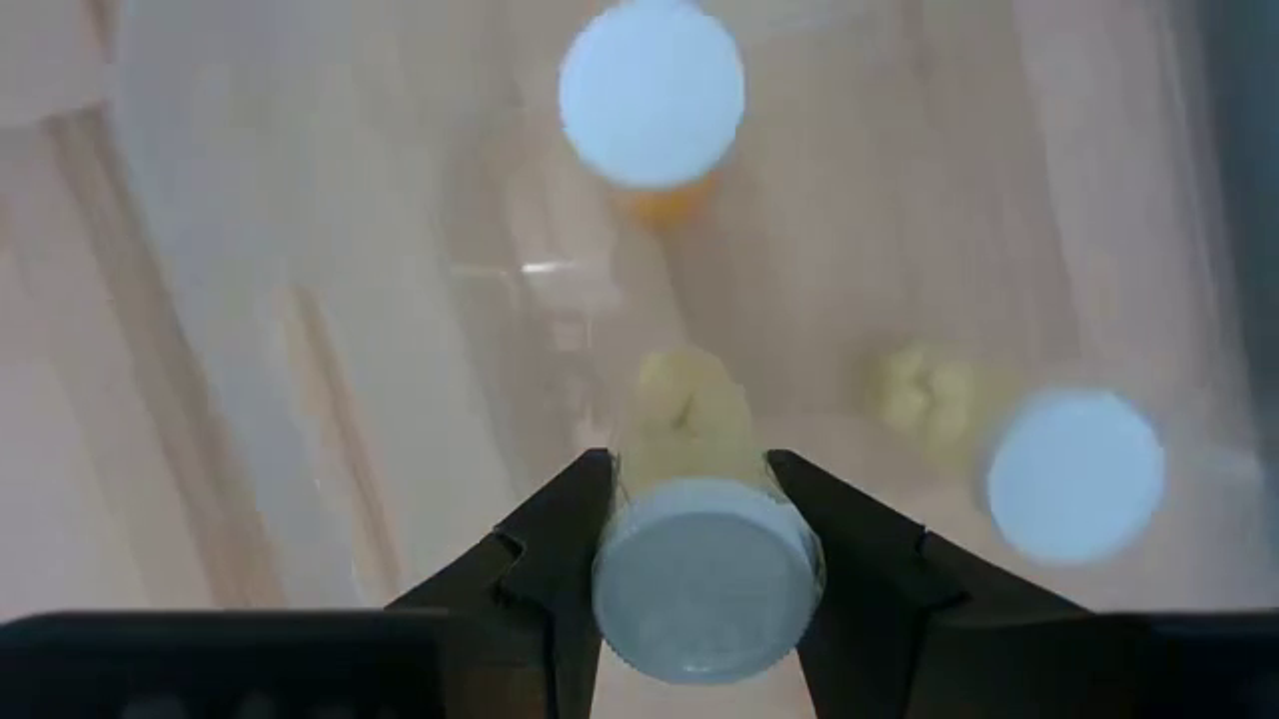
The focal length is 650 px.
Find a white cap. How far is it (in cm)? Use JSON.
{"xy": [650, 70], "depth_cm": 8.9}
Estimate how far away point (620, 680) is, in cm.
17.5
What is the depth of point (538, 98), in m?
0.154
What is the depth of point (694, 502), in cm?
7.1
